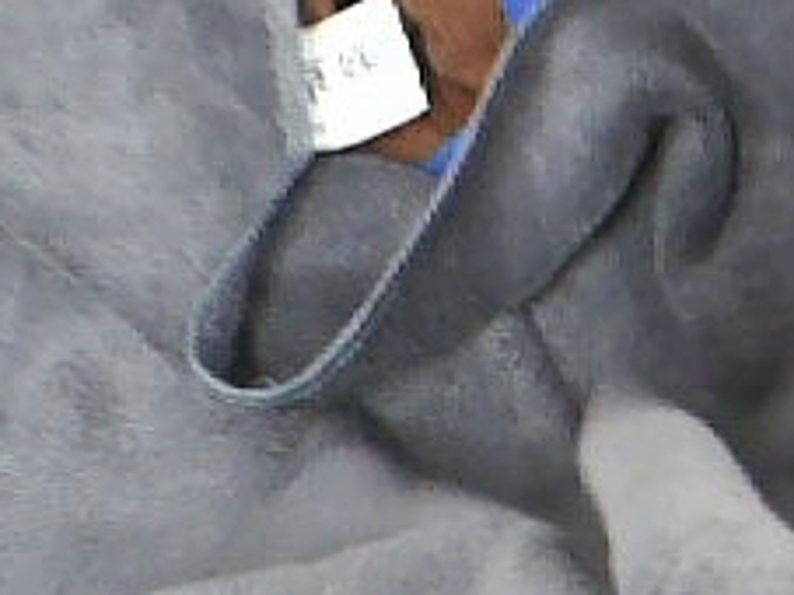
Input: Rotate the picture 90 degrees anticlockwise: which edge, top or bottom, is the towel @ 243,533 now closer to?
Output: bottom
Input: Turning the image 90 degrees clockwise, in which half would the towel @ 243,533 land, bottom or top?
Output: top
